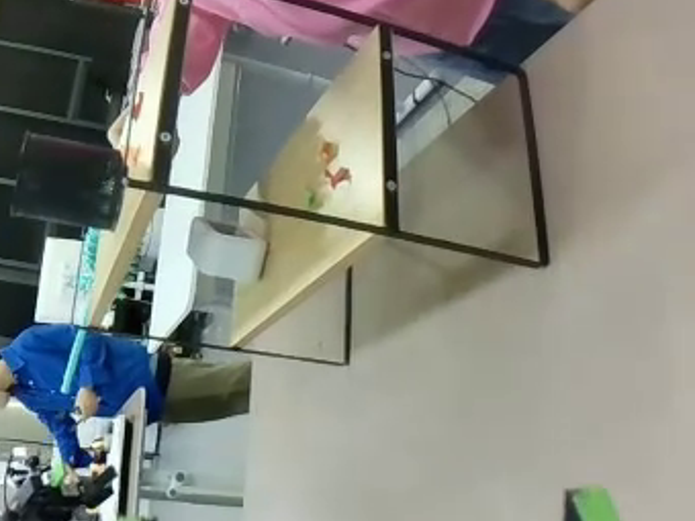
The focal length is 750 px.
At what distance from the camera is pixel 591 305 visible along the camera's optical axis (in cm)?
56.4

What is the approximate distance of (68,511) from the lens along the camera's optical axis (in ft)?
3.163

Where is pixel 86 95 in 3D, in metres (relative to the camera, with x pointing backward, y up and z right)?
(-5.216, 1.256, -1.905)

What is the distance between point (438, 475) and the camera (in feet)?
2.324

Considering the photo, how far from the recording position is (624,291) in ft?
1.751

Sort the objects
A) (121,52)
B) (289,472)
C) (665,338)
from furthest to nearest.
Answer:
1. (121,52)
2. (289,472)
3. (665,338)

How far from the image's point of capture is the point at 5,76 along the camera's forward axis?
16.532ft

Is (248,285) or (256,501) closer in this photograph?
(248,285)

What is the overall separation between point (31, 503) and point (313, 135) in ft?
2.186

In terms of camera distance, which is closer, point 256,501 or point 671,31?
point 671,31

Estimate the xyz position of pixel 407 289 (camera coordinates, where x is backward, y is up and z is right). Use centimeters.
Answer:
(-84.1, -3.2, 6.9)

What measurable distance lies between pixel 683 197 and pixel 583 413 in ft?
0.590

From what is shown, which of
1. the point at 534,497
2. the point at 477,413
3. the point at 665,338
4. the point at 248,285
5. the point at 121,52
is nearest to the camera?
the point at 665,338

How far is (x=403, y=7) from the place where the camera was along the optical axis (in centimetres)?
74.2

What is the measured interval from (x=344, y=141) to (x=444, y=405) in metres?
0.279

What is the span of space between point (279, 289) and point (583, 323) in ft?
0.956

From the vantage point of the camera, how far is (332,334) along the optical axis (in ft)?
3.273

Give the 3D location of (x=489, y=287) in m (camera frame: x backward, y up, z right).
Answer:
(-0.696, -0.024, 0.135)

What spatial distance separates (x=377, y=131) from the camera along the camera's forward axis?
1.897ft

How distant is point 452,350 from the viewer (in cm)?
73.3

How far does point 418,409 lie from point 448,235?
184 millimetres

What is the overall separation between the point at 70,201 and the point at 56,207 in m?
0.016

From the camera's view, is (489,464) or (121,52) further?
(121,52)
